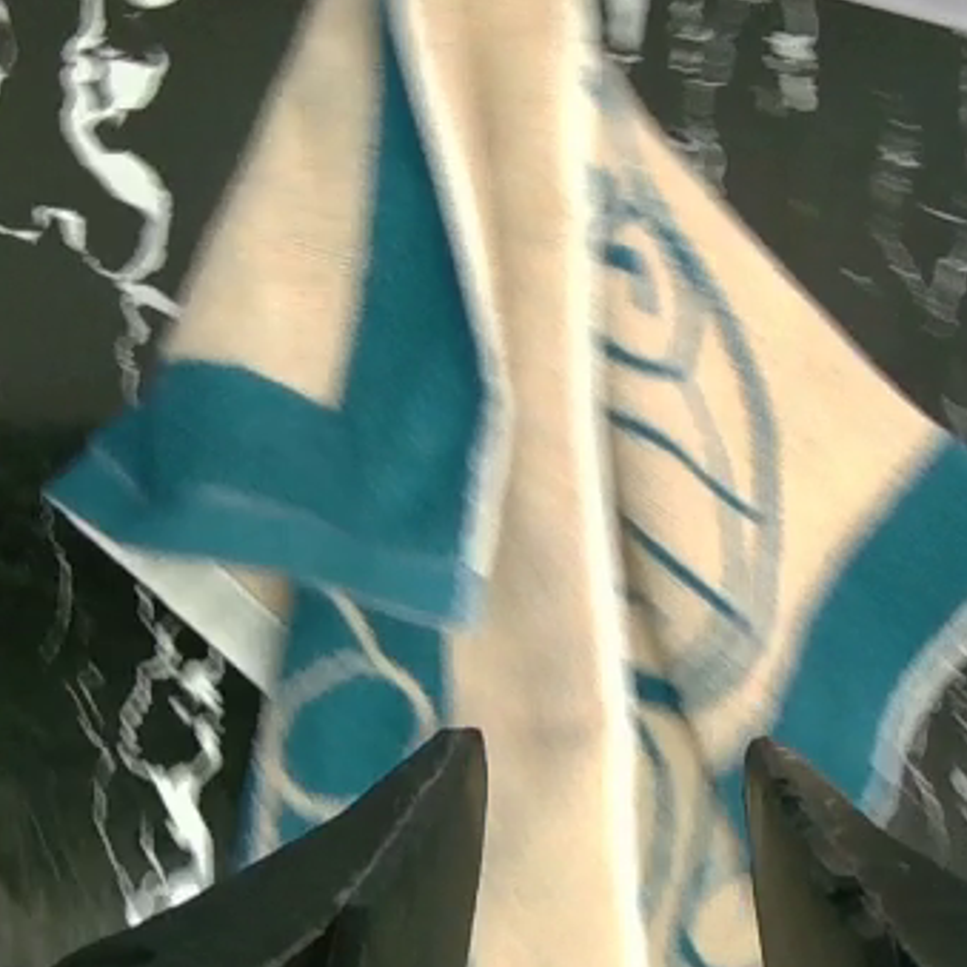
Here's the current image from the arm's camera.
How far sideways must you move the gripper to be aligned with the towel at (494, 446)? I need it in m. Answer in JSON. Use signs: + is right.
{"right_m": -0.035}
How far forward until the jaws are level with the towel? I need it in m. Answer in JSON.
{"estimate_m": 0.147}
